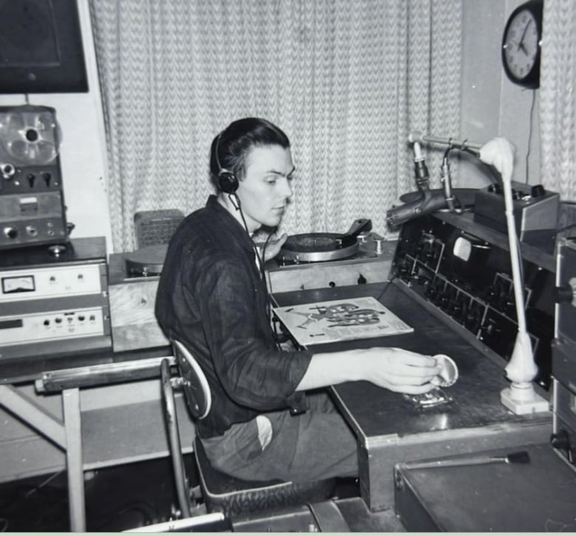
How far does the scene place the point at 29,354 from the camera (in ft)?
6.40

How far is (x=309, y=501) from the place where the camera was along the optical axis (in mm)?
1477

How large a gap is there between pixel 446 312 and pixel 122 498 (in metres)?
1.49

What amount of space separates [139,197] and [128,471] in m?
1.16

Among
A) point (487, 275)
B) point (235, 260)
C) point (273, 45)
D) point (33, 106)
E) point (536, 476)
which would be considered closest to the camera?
point (536, 476)

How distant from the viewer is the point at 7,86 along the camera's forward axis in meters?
2.20

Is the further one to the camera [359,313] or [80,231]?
[80,231]

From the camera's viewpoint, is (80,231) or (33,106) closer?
(33,106)

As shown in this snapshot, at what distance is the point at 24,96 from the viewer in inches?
90.1

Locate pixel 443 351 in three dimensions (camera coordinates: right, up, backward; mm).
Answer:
(394, -212, -1501)

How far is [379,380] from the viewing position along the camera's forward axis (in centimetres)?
127

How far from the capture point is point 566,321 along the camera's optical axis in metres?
1.13

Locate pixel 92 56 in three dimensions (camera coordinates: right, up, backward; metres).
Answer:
(-0.76, 0.82, -2.30)

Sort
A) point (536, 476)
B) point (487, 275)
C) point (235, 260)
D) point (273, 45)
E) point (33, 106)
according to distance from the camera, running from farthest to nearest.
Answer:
point (273, 45)
point (33, 106)
point (487, 275)
point (235, 260)
point (536, 476)

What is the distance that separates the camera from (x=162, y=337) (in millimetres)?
2021

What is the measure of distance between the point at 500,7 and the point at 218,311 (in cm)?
173

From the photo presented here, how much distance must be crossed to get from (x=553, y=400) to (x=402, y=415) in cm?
30

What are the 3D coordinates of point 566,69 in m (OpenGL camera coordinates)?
(0.83, 0.59, -1.77)

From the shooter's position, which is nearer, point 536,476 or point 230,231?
point 536,476

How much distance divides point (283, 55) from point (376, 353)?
1542 millimetres

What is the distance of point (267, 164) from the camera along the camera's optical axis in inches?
56.6

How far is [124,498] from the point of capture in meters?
2.33

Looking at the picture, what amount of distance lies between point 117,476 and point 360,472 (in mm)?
1636
